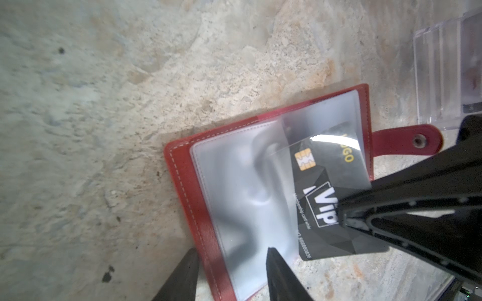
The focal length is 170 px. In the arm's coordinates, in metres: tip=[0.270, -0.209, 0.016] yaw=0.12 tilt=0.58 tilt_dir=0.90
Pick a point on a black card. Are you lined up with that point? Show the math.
Black card: pixel (323, 234)
Spot straight below the gripper: (225, 249)
Offset right in the image ≈ 0.069 m
Offset up in the image ≈ -0.001 m
Image right, in the arm's axes = (cos(yaw), sin(yaw)) = (cos(0.12), sin(0.12)) = (0.993, 0.120)
Image up, in the arm's axes = (-sin(yaw), cos(yaw)) = (-0.120, 0.993)
Move = offset right × image right + offset up × image up = 0.069 × (0.993, 0.120) + (-0.001) × (-0.120, 0.993) = (0.069, 0.007) m
Target = tip + move = (0.270, -0.209) + (0.069, 0.007) = (0.339, -0.202) m
Distance to move = √(0.069² + 0.007²) = 0.069 m
Lined up (within 0.02 m)? 0.069 ≥ 0.02, so no
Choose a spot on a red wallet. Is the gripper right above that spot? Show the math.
Red wallet: pixel (190, 187)
Spot straight below the gripper: (225, 249)
Offset right in the image ≈ -0.020 m
Offset up in the image ≈ 0.037 m
Image right, in the arm's axes = (cos(yaw), sin(yaw)) = (cos(0.12), sin(0.12)) = (0.993, 0.120)
Image up, in the arm's axes = (-sin(yaw), cos(yaw)) = (-0.120, 0.993)
Move = offset right × image right + offset up × image up = -0.020 × (0.993, 0.120) + 0.037 × (-0.120, 0.993) = (-0.024, 0.034) m
Target = tip + move = (0.270, -0.209) + (-0.024, 0.034) = (0.246, -0.175) m
Distance to move = √((-0.024)² + 0.034²) = 0.042 m
Lined up (within 0.02 m)? 0.042 ≥ 0.02, so no
